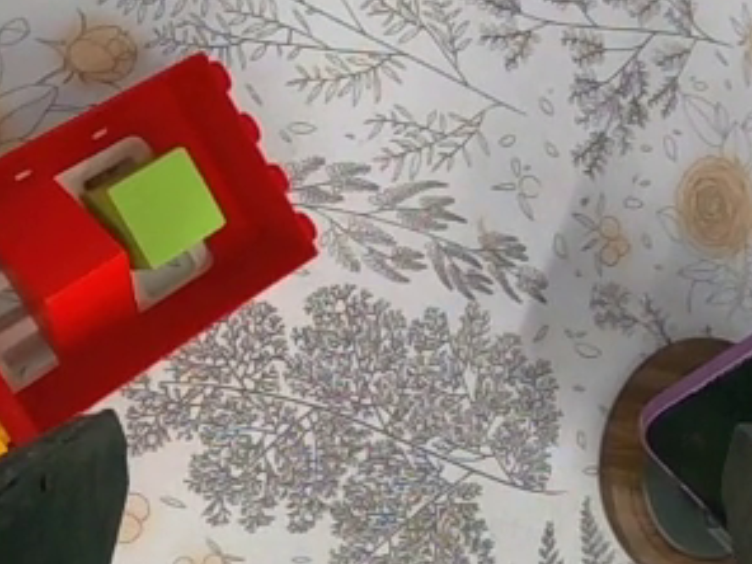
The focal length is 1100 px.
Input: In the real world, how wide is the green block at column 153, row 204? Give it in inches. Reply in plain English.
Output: The width across the green block at column 153, row 204 works out to 1.1 in.
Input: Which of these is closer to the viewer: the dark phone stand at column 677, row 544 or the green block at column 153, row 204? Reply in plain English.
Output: The dark phone stand at column 677, row 544 and the green block at column 153, row 204 differ in depth, and the closer of them is the green block.
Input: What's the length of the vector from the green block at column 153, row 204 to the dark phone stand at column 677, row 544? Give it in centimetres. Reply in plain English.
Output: The distance from the green block at column 153, row 204 to the dark phone stand at column 677, row 544 is 22.7 cm.
